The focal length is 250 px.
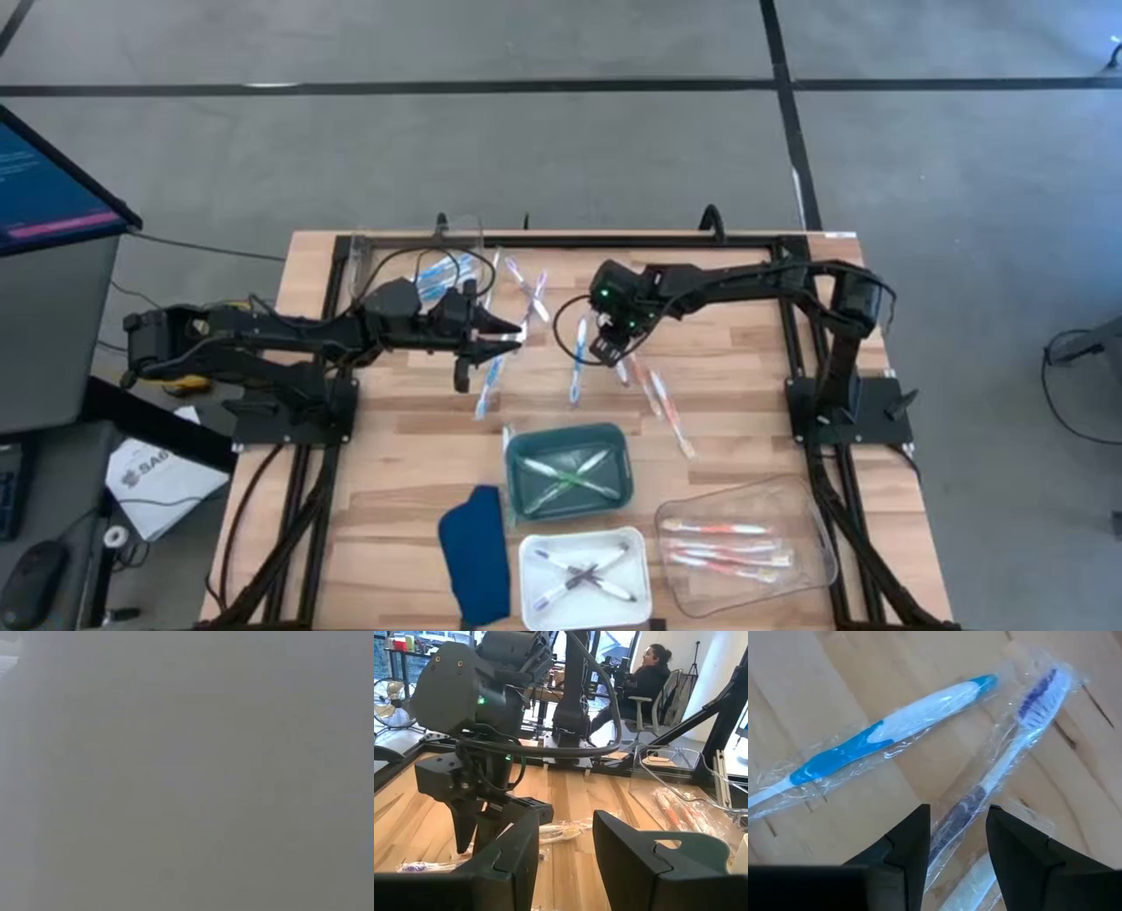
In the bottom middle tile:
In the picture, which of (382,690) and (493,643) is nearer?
(493,643)

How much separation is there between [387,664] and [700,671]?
5130 mm

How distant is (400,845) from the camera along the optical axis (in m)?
0.336

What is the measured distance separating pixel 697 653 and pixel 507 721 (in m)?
4.974

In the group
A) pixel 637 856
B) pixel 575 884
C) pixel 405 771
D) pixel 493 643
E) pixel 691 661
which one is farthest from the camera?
pixel 691 661

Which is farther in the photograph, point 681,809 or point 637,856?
point 681,809

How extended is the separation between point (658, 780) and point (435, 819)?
0.511 meters

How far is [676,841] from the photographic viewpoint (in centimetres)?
35.4

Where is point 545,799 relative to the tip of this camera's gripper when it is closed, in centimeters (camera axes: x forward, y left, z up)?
(40.0, 3.5, -3.7)

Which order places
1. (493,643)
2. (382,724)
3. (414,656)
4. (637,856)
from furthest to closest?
(414,656) → (382,724) → (493,643) → (637,856)

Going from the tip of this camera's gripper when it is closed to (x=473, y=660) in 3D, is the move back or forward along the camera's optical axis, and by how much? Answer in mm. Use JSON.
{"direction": "forward", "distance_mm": 102}

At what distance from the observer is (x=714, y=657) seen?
3.977 metres

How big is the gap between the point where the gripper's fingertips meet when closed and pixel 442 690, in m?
0.168

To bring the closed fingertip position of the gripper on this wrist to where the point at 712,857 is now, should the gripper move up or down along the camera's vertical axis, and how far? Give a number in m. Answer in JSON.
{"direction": "down", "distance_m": 0.094}

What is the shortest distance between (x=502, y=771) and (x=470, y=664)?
0.119 m

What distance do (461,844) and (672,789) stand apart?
0.497m

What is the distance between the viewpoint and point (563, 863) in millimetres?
361

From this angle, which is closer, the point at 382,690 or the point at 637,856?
the point at 637,856

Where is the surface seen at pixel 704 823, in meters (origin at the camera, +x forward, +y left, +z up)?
(0.506, -0.281, -0.103)

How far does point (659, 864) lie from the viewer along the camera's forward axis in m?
0.063

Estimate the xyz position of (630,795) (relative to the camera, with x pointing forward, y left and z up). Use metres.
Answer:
(0.582, -0.156, -0.056)

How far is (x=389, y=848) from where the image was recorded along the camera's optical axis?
1.081 ft

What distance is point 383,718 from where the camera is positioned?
2848 millimetres

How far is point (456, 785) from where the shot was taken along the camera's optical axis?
237 millimetres

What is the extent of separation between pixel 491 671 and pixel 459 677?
0.156 ft

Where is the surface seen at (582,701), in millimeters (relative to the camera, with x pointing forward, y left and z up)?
(573, -47, 155)

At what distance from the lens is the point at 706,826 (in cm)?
49.8
